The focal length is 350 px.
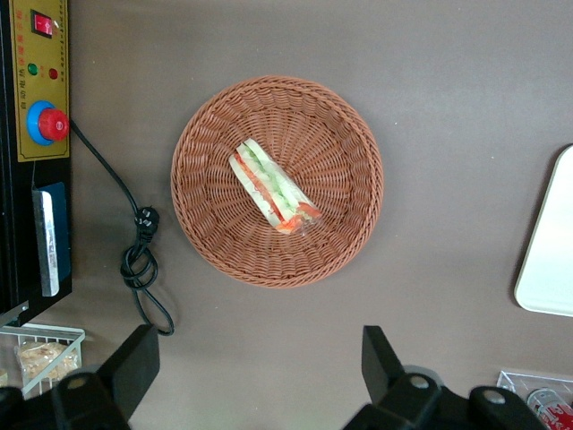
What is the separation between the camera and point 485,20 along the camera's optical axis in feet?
1.526

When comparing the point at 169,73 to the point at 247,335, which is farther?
the point at 247,335

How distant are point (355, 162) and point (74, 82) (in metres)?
0.432

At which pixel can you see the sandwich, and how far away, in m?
[271, 186], 0.436 m

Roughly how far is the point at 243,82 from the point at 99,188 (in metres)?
0.294

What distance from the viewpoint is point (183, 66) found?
50.0 cm

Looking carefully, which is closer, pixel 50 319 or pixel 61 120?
pixel 61 120

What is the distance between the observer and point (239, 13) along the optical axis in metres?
0.480

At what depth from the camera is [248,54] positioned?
49.1 centimetres

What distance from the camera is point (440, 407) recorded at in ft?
0.323

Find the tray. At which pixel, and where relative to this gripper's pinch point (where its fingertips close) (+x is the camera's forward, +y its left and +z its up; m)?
(551, 260), offset (0.375, -0.423, -0.011)

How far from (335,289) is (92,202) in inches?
16.51

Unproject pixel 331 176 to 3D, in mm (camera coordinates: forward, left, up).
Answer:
(510, -63, 64)

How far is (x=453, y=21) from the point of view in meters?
0.467

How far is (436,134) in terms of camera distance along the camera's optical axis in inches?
19.85

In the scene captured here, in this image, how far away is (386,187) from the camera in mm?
527

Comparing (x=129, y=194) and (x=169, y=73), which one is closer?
(x=169, y=73)

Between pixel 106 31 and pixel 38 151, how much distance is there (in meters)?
0.196

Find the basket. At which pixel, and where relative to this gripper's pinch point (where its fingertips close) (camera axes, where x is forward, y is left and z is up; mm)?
(207,224), offset (363, 112, 45)

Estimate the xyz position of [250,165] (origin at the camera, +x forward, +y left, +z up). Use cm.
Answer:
(46.7, 5.2, 7.3)
